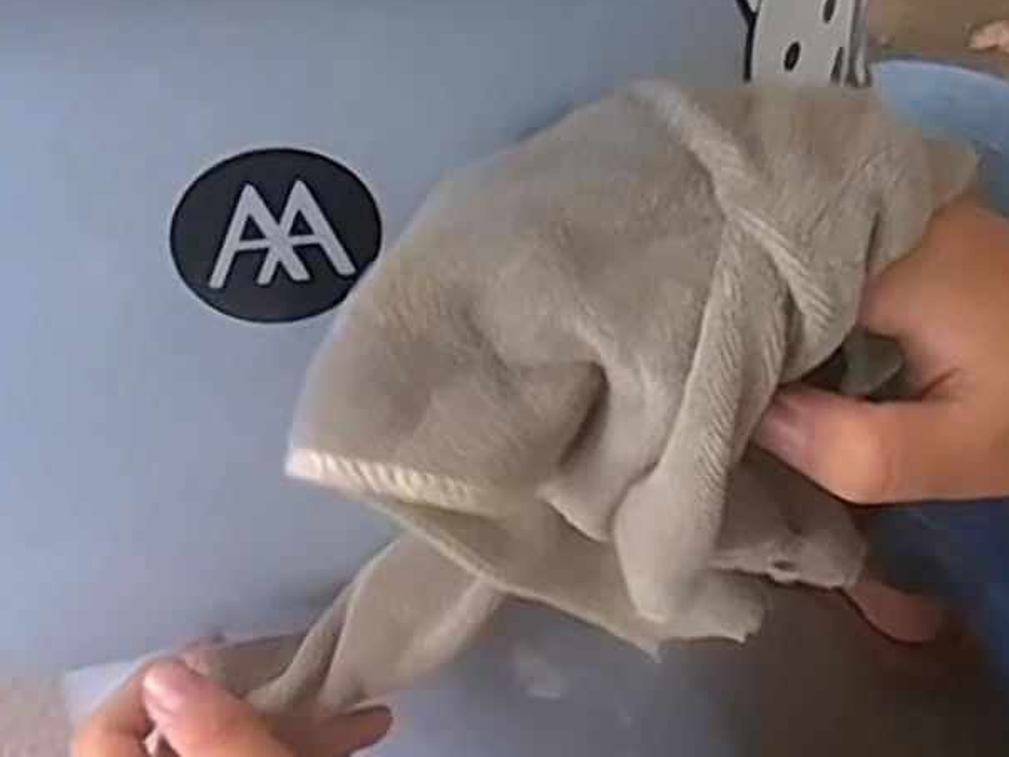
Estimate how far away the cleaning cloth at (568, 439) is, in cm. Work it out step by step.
Endpoints: (257, 703), (969, 160)
Real span ≈ 19.0 cm
Span in pixels = sqrt((969 - 257)^2 + (703 - 160)^2) = 895 px
Focal length ≈ 1170 px
Depth = focal length * real span / span in pixels = 1170 * 19.0 / 895 = 24.8 cm
